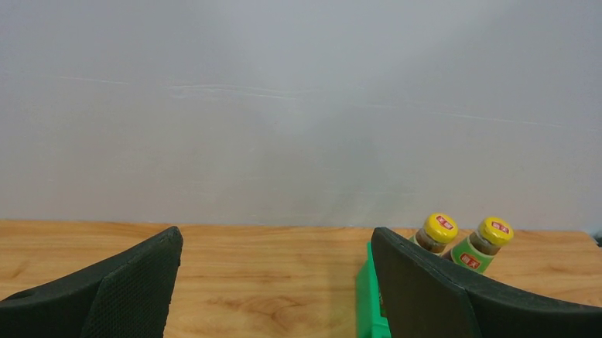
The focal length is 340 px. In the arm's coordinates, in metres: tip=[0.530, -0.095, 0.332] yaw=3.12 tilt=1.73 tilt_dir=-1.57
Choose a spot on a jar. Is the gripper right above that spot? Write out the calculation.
Jar: pixel (473, 253)
Where the gripper would land: below the picture
Offset right in the picture ≈ 0.247 m
Offset up in the picture ≈ 0.140 m
Picture right, in the arm's axes = (cos(yaw), sin(yaw)) = (cos(3.12), sin(3.12)) = (-1.000, 0.022)
Picture up, in the arm's axes = (-sin(yaw), cos(yaw)) = (-0.022, -1.000)
Move = offset right * picture right + offset up * picture up = 0.247 * (-1.000, 0.022) + 0.140 * (-0.022, -1.000) = (-0.250, -0.135) m
Target = tip + move = (0.530, -0.095) + (-0.250, -0.135) = (0.280, -0.230) m
Distance to move = sqrt((-0.250)^2 + (-0.135)^2) = 0.284 m
Lined up (within 0.02 m)? 0.284 >= 0.02, so no
